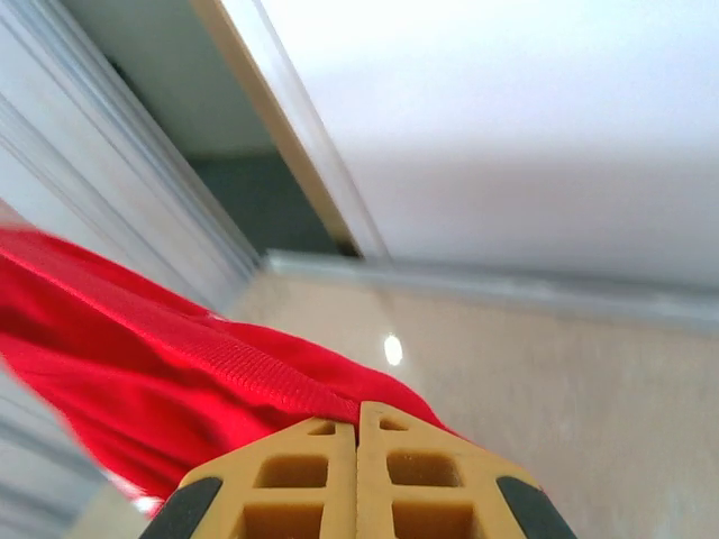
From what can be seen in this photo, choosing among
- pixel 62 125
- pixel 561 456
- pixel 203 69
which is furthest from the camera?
pixel 203 69

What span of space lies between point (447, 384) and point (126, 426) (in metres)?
0.47

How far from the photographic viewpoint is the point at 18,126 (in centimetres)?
62.5

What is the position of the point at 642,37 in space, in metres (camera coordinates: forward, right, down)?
(0.397, 0.258, -0.207)

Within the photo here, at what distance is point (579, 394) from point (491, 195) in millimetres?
281

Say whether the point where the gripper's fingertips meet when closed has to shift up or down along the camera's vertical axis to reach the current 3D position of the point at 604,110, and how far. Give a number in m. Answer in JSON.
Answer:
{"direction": "up", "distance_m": 0.198}

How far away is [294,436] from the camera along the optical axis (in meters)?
0.08

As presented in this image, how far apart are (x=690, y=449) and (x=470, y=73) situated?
0.45m

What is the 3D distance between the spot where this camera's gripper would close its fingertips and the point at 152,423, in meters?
0.10

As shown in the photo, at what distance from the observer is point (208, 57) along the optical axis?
8.839 ft

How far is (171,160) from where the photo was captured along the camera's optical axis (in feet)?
2.59

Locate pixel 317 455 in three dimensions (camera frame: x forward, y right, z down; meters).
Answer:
(0.072, -0.006, 0.031)

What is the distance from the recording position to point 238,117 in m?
3.01

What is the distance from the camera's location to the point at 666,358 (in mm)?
491

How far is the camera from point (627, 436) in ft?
1.50

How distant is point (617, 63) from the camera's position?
1.383 ft

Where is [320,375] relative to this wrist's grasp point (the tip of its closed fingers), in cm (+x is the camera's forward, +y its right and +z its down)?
(1.7, -1.0, -0.7)

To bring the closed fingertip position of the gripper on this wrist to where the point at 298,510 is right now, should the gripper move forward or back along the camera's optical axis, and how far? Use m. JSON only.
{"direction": "back", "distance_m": 0.034}

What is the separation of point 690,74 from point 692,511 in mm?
397

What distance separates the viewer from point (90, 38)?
2.175 ft

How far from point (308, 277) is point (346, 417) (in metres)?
0.77

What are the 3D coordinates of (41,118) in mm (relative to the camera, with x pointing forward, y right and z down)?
(644, -464, -218)

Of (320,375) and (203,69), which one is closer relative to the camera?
(320,375)

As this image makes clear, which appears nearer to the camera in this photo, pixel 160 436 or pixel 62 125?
pixel 160 436

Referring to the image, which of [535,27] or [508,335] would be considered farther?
[508,335]

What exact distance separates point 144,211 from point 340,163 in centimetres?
36.3

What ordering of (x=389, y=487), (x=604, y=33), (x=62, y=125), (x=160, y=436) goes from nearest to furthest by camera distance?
(x=389, y=487) < (x=160, y=436) < (x=604, y=33) < (x=62, y=125)
